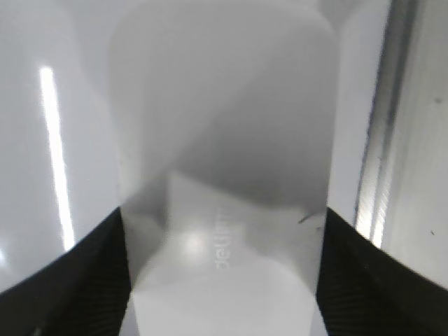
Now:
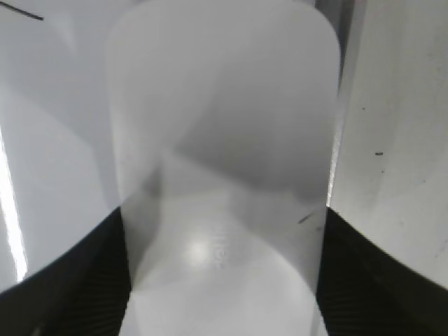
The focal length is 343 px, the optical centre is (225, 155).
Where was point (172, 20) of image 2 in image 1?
out of view
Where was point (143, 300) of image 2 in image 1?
moved
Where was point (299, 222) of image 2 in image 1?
moved
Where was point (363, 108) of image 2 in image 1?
[425, 58]
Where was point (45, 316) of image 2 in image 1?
on the gripper
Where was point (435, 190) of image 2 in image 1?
out of view
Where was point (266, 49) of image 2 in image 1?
out of view
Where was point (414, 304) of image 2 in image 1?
on the gripper
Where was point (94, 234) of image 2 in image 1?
on the gripper
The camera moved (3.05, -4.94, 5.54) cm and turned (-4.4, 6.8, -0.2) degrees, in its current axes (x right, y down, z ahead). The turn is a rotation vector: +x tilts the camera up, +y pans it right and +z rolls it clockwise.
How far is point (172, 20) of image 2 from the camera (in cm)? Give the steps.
In image 1: out of view, so can't triangulate
Estimated depth ≈ 9.0 cm
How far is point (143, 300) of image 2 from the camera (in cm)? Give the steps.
In image 1: it moved, so can't triangulate
Estimated depth ≈ 11.6 cm
